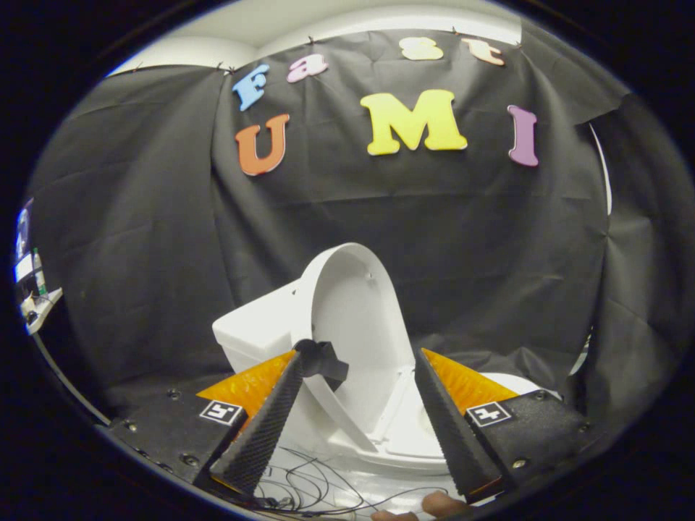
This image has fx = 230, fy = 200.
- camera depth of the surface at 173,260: 80 cm.
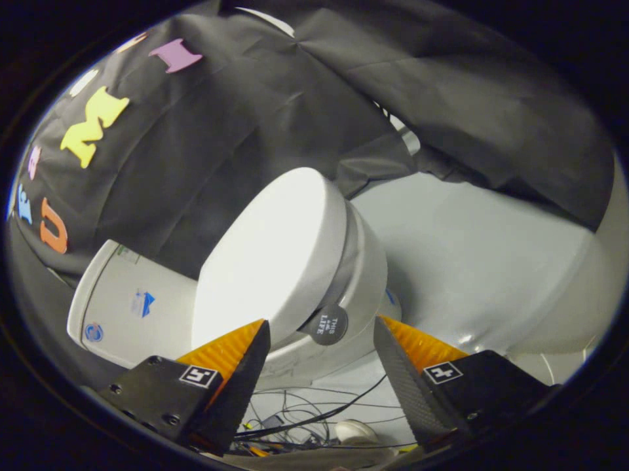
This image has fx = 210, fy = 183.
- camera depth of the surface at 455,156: 51 cm.
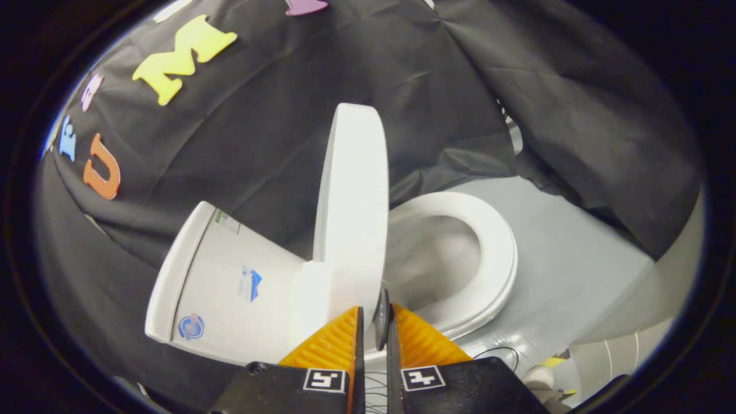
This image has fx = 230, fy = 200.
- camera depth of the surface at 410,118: 88 cm.
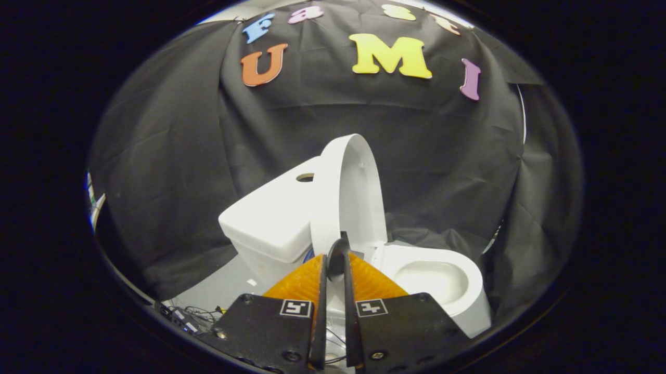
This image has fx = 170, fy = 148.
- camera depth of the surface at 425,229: 103 cm.
